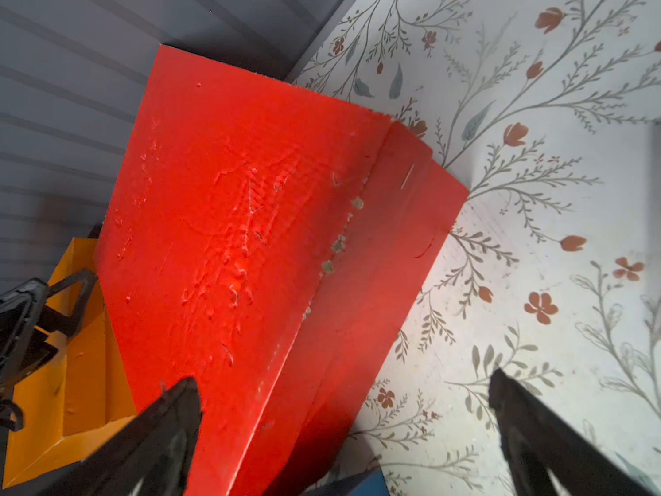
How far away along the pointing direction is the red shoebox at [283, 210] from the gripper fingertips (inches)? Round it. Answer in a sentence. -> Moving straight along its axis, the tool tip reaches the level of the red shoebox at [283, 210] after 3 in.
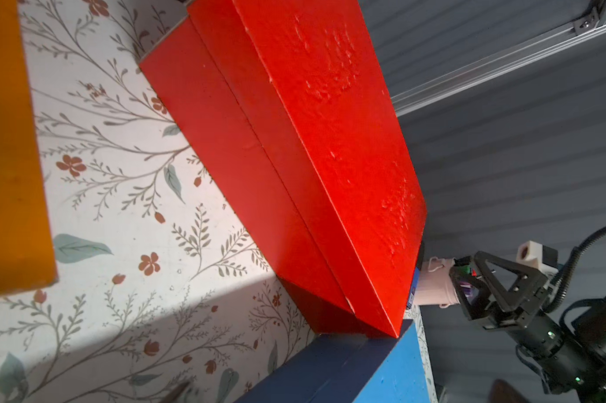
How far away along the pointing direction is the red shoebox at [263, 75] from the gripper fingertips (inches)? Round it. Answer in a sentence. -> Moving straight along its axis, the tool tip reaches the level of the red shoebox at [263, 75] after 7 in.
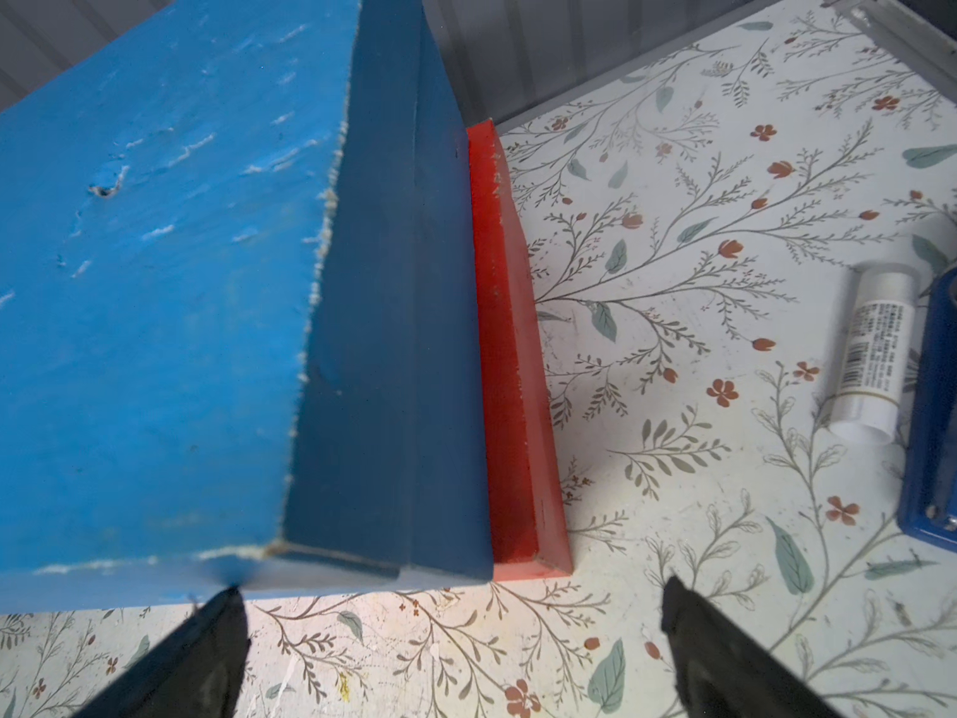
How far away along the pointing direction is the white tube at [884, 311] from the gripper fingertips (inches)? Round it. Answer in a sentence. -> Moving straight along its axis, the tool tip reaches the level of the white tube at [884, 311] after 6 in.
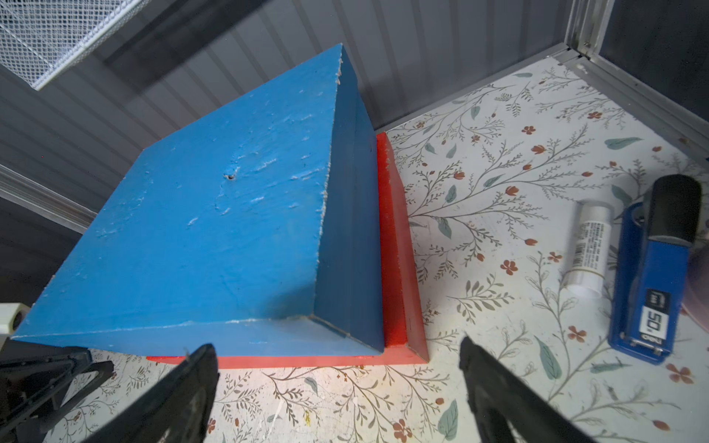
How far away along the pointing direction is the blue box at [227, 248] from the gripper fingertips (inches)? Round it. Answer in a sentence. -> Moving straight along its axis, the tool tip reaches the level of the blue box at [227, 248] after 3 in.
